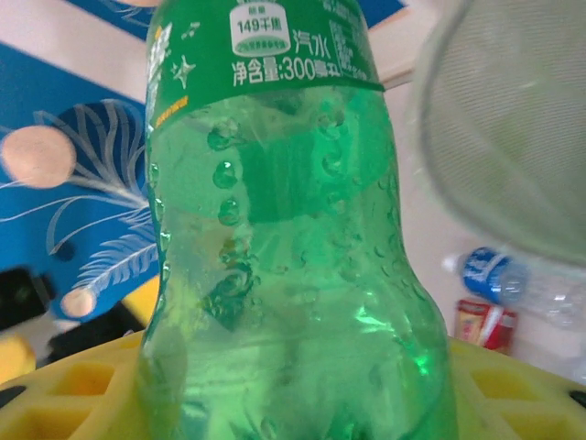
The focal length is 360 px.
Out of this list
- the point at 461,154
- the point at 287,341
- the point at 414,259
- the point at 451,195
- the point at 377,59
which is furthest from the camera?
the point at 377,59

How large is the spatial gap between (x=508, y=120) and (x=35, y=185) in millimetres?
673

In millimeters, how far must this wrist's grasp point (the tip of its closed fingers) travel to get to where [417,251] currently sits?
537

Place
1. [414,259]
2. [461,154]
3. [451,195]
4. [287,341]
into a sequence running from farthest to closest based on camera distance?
1. [414,259]
2. [461,154]
3. [451,195]
4. [287,341]

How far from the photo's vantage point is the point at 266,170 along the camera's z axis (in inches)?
2.86

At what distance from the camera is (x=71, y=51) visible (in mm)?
606

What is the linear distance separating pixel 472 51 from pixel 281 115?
0.27m

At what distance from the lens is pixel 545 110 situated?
12.49 inches

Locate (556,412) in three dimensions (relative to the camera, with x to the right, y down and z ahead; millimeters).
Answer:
(43, 31, 58)

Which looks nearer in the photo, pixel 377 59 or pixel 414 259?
pixel 414 259

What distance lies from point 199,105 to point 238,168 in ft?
0.05

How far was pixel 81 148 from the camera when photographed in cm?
62.0

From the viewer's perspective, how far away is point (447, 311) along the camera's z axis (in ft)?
1.68

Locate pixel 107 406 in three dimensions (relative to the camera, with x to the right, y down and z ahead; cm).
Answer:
(-3.0, 3.1, 5.8)

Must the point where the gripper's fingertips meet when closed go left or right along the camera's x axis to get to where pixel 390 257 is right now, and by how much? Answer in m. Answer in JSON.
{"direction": "right", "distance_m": 0.019}

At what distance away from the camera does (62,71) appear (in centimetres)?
60.1

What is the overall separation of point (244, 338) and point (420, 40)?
0.73 meters

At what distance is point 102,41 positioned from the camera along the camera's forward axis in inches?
24.70

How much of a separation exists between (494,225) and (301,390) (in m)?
0.19

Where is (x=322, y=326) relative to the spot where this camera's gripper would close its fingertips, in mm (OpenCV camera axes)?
(4, -14, -28)

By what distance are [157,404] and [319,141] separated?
0.193 feet

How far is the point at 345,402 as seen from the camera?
0.204 feet

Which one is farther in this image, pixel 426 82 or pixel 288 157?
pixel 426 82

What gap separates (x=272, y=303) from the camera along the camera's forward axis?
67 mm

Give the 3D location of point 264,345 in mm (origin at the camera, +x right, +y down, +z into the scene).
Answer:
(-5, 22, 64)

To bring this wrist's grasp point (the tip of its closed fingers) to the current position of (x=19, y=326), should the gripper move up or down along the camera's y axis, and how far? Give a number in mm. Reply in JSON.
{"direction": "down", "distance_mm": 38}

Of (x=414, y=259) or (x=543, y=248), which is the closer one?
(x=543, y=248)
